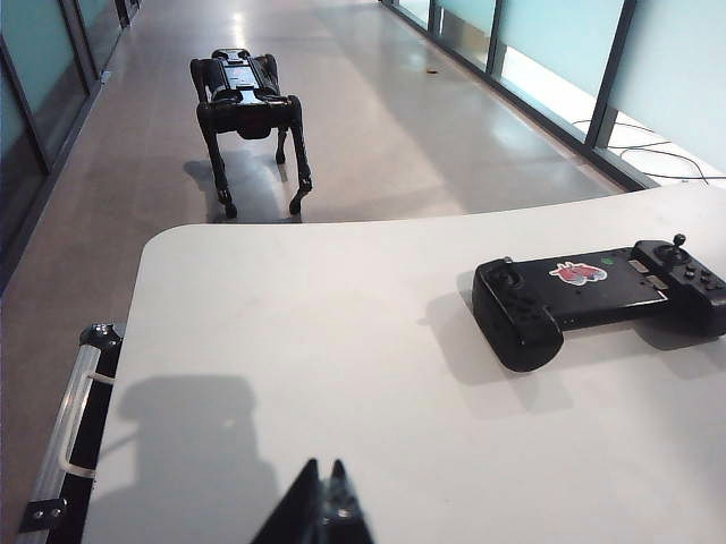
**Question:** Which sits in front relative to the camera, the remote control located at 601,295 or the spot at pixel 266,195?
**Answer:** the remote control located at 601,295

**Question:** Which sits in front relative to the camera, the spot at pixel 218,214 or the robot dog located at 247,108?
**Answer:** the robot dog located at 247,108

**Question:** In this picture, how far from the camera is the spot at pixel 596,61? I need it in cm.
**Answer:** 228.3 cm

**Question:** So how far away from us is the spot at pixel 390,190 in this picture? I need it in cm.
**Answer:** 211.4 cm

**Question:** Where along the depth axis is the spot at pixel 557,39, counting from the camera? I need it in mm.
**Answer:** 2533 mm

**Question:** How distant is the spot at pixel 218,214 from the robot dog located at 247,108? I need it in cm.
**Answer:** 48.9 cm

